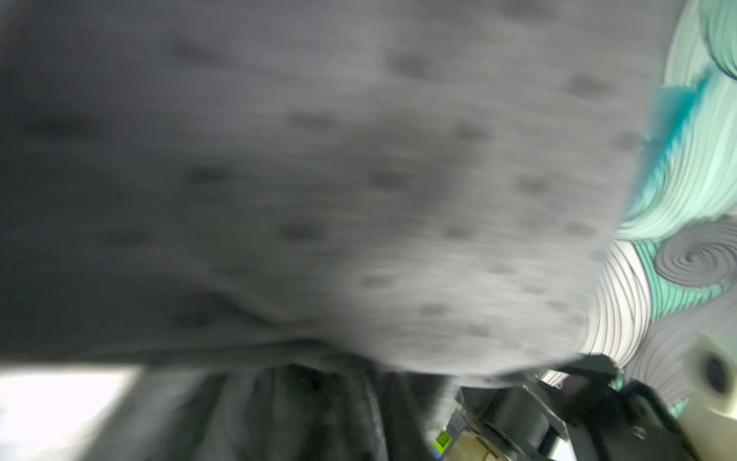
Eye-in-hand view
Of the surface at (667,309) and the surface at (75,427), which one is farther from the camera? the surface at (667,309)
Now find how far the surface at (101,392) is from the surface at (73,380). 0.8 centimeters
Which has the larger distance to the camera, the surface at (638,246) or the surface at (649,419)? the surface at (638,246)
